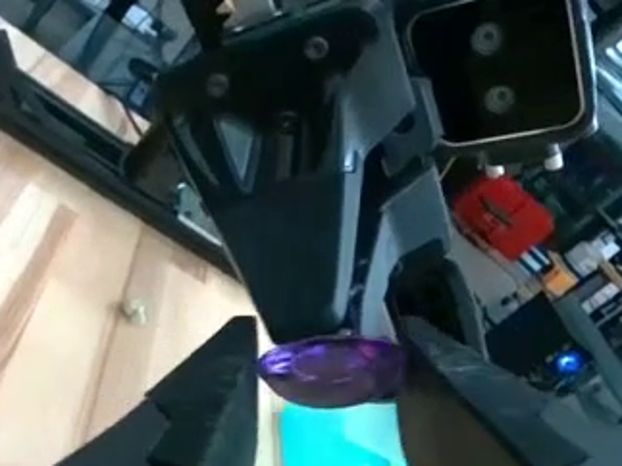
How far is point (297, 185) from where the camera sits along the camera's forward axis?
12.5 centimetres

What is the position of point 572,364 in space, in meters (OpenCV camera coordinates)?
(1.407, 0.712, 3.409)

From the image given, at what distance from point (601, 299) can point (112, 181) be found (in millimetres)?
3765

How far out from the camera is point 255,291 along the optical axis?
0.362 feet

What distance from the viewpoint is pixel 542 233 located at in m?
4.349

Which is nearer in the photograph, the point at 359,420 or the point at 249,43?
the point at 249,43

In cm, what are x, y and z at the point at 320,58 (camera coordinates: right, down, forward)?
(0.2, -3.9, 14.1)

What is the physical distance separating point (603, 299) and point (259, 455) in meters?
3.756

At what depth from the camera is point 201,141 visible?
0.143 metres

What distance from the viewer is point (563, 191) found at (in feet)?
14.266

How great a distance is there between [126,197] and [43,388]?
0.734 feet

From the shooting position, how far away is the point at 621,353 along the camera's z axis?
3561 mm

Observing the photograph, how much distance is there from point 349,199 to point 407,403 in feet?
0.137

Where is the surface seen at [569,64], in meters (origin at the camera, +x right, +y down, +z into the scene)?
(0.070, -0.046, 0.173)

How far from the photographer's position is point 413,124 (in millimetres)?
177

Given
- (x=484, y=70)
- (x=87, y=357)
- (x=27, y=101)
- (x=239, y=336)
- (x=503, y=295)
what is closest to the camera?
(x=239, y=336)

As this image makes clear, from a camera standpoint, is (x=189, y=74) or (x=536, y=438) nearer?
(x=536, y=438)

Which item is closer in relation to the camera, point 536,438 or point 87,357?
point 536,438

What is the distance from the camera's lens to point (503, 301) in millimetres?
4219

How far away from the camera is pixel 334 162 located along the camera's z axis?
0.409 ft

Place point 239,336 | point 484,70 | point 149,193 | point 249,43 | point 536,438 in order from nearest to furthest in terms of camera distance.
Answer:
point 536,438
point 239,336
point 249,43
point 484,70
point 149,193

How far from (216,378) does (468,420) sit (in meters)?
0.031

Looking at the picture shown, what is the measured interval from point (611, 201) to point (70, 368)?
14.616 ft
